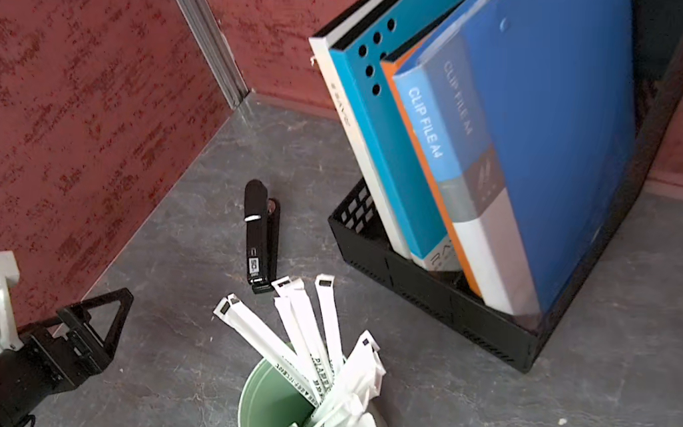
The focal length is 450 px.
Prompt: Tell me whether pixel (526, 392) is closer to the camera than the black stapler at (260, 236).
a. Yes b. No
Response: a

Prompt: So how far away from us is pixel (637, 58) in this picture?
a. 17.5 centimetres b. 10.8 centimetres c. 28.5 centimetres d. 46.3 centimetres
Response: d

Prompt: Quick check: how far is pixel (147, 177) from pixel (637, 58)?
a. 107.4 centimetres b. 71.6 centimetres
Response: b

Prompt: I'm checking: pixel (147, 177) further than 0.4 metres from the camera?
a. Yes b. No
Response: a

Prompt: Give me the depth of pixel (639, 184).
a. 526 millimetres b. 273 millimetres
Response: a

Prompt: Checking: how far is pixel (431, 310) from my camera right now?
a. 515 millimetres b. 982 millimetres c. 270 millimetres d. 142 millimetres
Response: a

